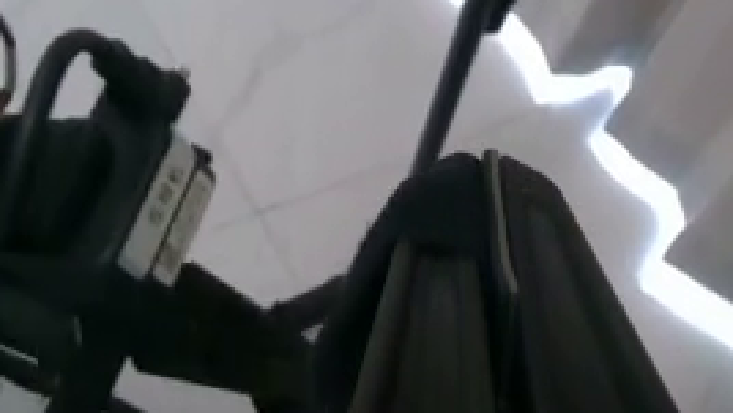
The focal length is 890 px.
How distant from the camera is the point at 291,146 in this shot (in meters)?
1.177

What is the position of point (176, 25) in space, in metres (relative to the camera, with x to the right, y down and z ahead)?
(-0.270, -0.257, 1.261)

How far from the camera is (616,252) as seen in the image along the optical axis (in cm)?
114.9

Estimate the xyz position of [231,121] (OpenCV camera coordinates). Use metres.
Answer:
(-0.182, -0.115, 1.186)

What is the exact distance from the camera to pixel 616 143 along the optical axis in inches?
48.56

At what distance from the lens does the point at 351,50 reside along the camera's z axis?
1268 mm

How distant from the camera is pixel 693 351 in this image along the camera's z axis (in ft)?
3.550

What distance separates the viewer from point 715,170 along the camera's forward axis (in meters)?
1.133

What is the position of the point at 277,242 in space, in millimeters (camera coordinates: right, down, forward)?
(-112, 41, 1100)

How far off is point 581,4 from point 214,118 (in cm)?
52.6

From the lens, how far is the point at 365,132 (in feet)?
3.935

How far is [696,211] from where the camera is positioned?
116.2 centimetres

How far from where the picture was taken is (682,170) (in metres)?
1.176
